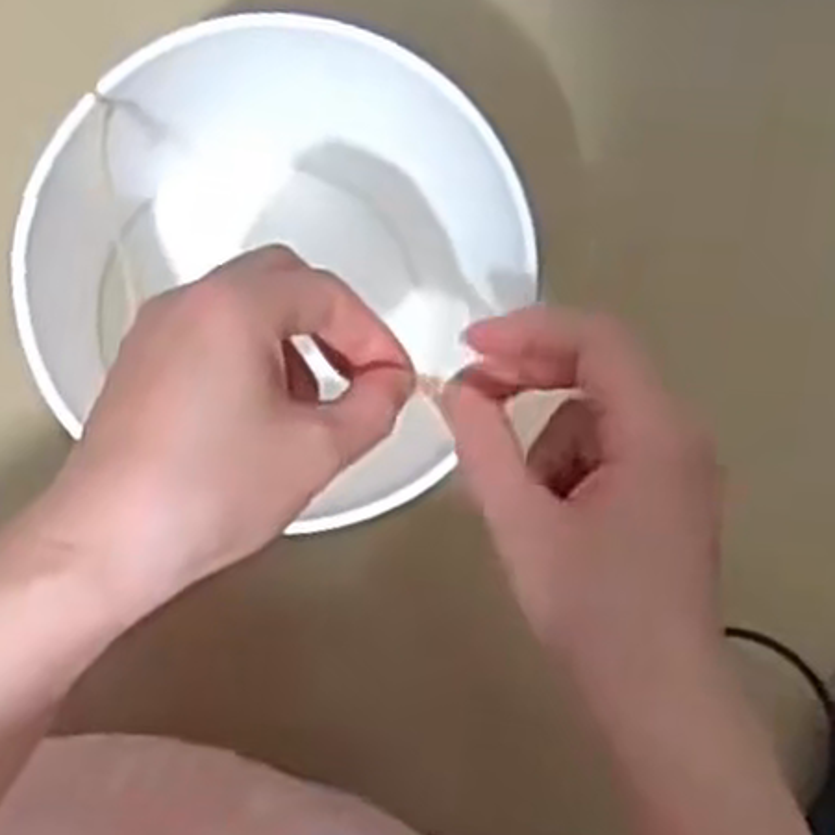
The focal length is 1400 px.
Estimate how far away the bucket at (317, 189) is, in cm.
50.4
